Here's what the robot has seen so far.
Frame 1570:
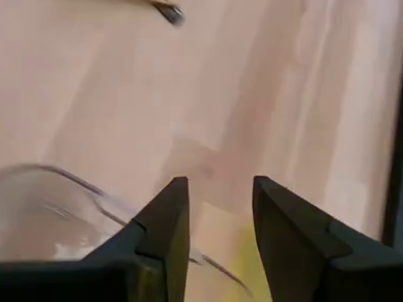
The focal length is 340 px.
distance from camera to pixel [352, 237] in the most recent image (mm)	68
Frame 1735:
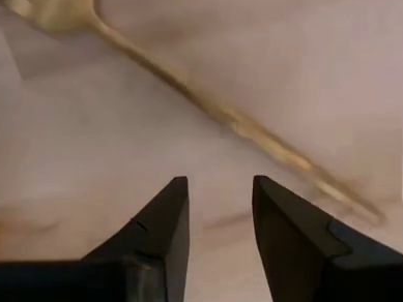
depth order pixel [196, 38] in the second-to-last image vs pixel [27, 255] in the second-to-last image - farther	pixel [196, 38] in the second-to-last image
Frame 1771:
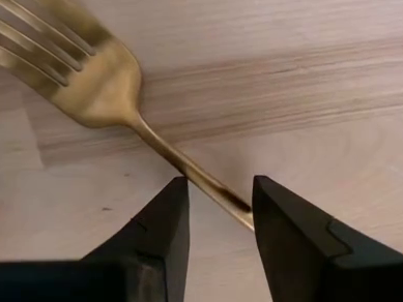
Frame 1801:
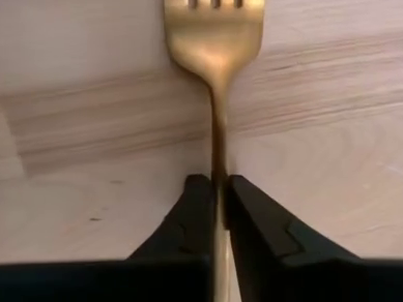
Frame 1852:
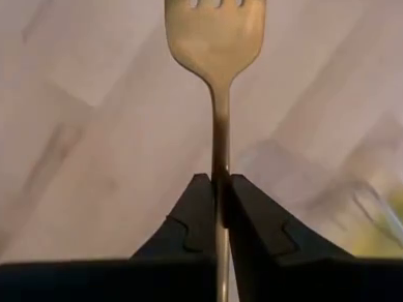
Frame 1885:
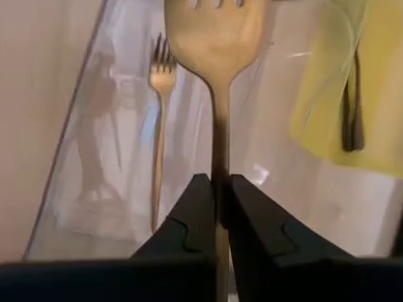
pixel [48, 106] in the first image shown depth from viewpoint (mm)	258
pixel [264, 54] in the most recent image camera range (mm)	326
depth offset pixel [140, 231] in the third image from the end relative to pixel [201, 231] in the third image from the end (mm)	39
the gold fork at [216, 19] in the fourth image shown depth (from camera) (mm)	89
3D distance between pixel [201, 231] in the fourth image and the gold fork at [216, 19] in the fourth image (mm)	55
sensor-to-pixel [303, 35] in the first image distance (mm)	410
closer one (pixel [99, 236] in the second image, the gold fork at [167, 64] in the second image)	gold fork at [167, 64] in the second image
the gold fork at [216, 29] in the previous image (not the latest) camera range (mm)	95
